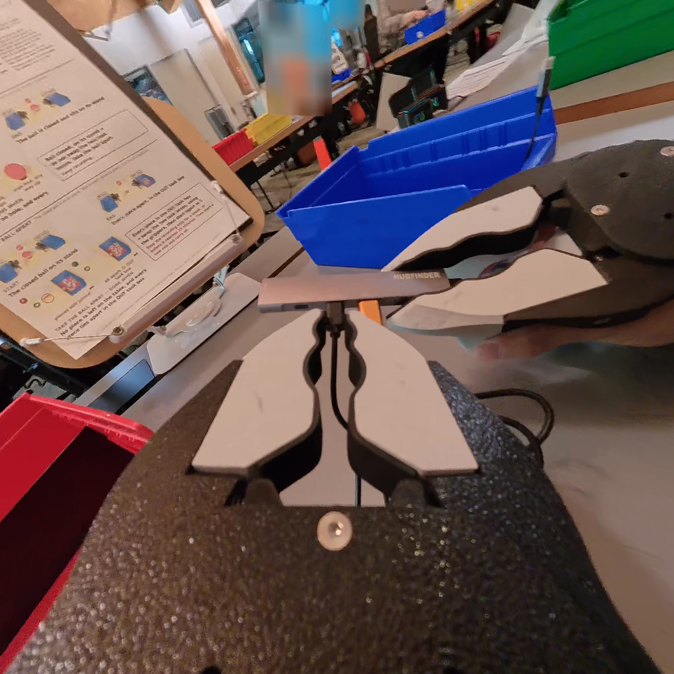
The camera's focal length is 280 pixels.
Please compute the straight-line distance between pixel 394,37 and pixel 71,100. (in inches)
147.5 in

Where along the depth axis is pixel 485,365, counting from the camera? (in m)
0.229 m

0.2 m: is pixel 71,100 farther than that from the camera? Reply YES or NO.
YES

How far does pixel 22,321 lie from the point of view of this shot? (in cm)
31.7 cm

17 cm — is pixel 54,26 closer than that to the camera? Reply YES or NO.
NO

